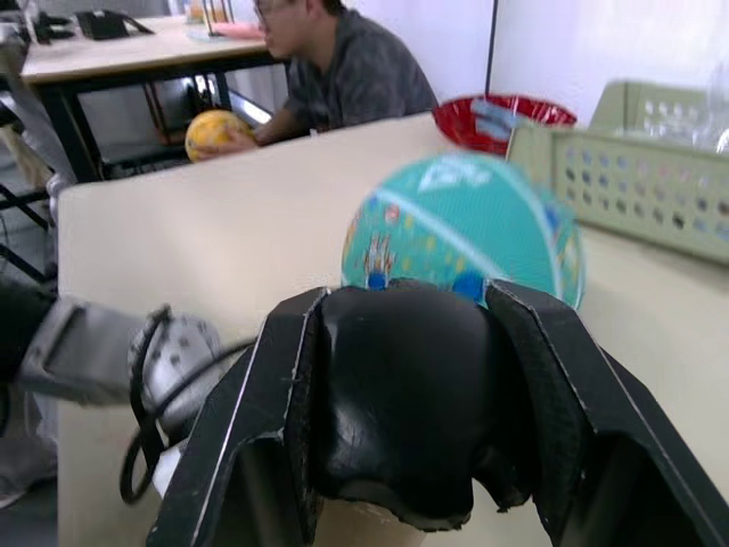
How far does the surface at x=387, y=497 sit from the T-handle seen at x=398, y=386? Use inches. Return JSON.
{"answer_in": 0.6}
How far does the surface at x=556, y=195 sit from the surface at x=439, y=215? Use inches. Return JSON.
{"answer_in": 12.5}
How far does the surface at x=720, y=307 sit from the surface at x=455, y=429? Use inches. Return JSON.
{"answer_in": 18.5}
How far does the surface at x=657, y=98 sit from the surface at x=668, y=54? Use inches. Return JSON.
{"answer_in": 5.2}
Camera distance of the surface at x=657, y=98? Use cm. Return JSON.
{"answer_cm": 63.1}
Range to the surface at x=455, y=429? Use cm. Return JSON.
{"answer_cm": 6.4}
